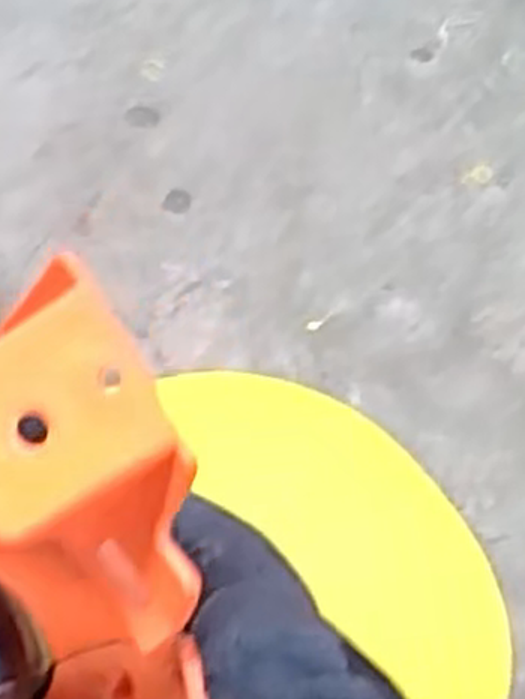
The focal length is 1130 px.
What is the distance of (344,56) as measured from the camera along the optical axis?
93.8cm

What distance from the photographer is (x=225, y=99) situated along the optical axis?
922mm

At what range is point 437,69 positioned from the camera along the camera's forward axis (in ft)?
3.04

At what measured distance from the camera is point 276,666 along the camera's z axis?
0.14 meters

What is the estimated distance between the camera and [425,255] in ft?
2.78

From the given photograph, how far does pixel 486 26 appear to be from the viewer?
94.4 centimetres

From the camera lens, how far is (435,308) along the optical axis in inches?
32.06

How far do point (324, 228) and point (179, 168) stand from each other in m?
0.12

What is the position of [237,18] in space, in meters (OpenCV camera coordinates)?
(-0.022, -0.286, 0.978)

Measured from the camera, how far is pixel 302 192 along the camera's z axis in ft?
2.84

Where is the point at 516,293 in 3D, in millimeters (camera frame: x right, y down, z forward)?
(184, -41, 821)

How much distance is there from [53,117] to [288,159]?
217mm

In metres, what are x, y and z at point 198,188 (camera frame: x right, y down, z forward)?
(-0.049, -0.123, 0.859)

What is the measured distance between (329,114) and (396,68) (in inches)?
2.97

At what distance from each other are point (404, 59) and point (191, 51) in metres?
0.18

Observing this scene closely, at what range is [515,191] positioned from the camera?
0.86 metres
